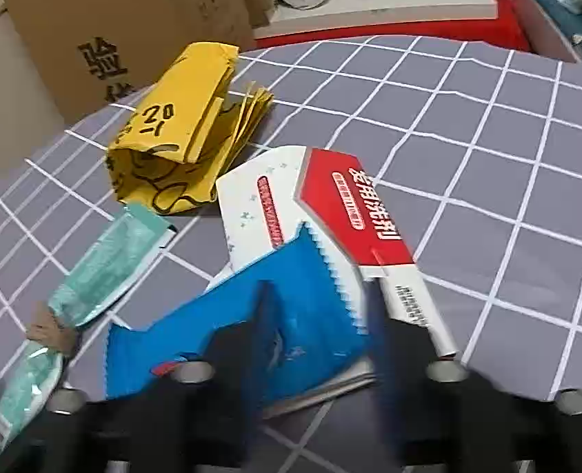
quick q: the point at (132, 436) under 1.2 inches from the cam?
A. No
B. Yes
A
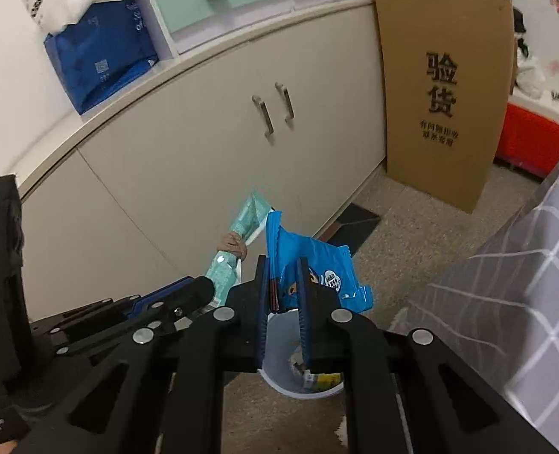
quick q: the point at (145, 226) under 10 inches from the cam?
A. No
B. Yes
A
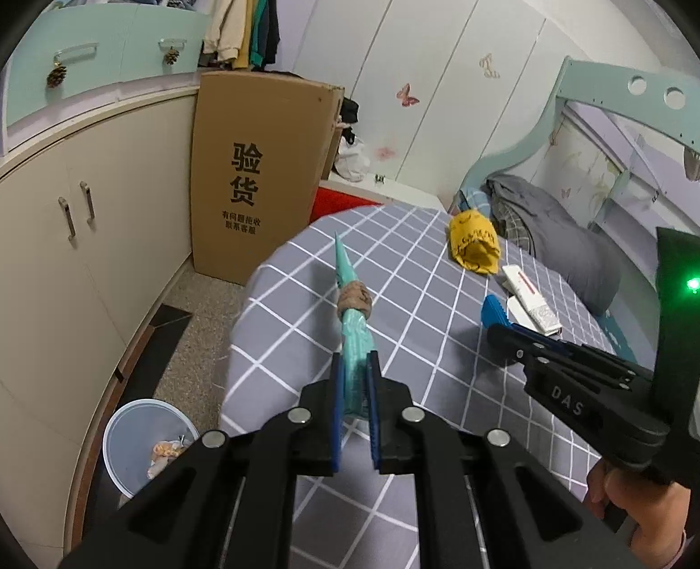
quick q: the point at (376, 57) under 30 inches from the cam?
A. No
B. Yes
A
